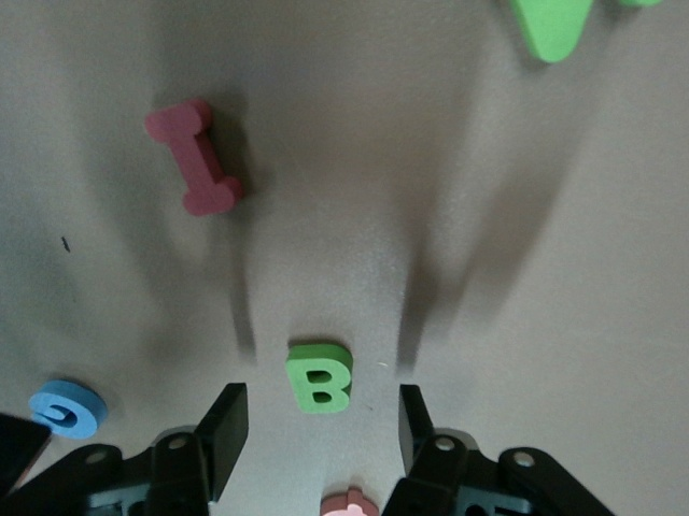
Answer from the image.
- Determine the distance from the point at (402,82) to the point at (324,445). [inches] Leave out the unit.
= 6.4
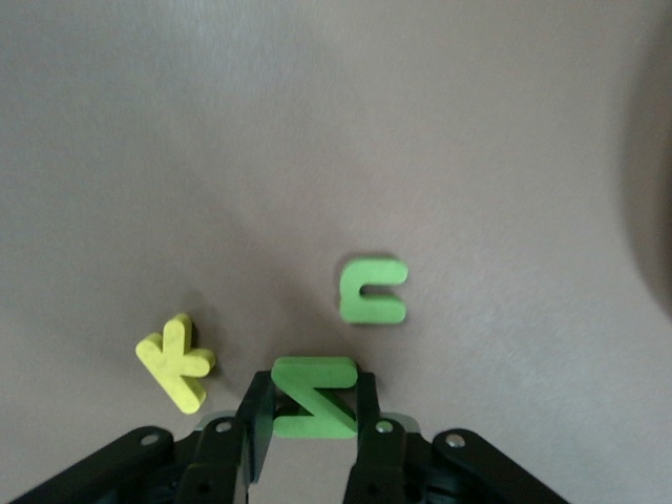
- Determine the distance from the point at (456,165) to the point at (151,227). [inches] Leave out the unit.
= 4.5
